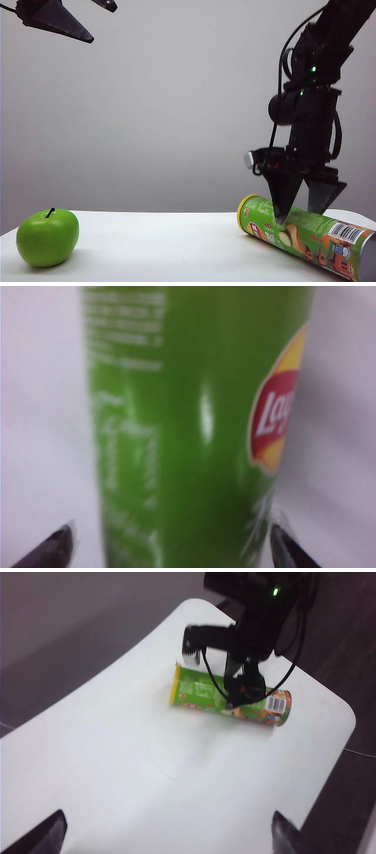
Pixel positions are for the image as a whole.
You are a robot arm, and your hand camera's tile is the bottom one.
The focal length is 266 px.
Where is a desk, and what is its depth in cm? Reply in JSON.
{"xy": [118, 766], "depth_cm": 42.7}
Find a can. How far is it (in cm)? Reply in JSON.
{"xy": [205, 689], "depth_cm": 44.7}
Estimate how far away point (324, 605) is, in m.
1.796
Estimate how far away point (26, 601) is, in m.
0.663
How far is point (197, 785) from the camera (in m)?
0.433
